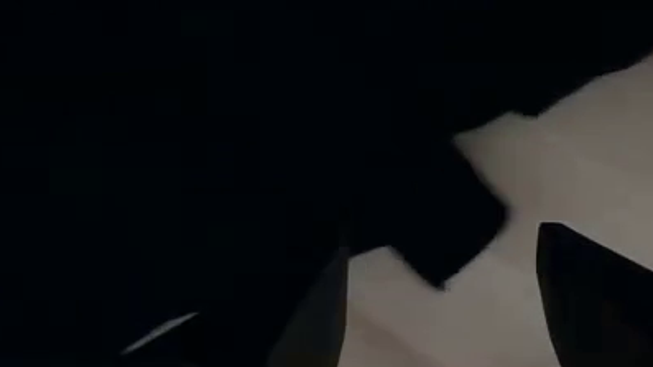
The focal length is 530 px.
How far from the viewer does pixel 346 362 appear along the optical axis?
19.9cm

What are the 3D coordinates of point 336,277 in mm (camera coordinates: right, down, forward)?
(2, 16, 90)

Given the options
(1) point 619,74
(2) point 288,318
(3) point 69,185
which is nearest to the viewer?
(2) point 288,318

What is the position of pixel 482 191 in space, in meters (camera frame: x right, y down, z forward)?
(0.054, 0.003, 0.178)

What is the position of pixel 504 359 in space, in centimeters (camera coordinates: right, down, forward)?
(6.3, 6.2, 18.5)

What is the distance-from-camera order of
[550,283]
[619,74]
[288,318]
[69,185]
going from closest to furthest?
[288,318] → [550,283] → [619,74] → [69,185]

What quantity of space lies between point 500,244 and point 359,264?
0.165ft

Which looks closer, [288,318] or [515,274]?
[288,318]

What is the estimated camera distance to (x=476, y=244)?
0.596ft

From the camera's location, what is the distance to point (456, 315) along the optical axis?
187 millimetres

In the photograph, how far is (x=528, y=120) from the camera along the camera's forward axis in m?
0.172

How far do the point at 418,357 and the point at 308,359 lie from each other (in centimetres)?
12.7

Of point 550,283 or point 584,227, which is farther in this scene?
point 584,227

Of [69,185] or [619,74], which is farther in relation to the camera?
[69,185]

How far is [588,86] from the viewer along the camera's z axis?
16.5 cm

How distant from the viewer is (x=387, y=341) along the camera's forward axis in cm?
19.4

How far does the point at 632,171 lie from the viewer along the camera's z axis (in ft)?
0.544

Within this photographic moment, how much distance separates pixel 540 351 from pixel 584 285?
117mm

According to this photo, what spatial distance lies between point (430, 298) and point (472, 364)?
2.8 centimetres

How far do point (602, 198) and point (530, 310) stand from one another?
0.151 ft

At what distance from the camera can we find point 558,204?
173mm

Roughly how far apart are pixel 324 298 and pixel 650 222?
0.448ft

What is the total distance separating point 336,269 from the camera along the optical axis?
0.090 meters
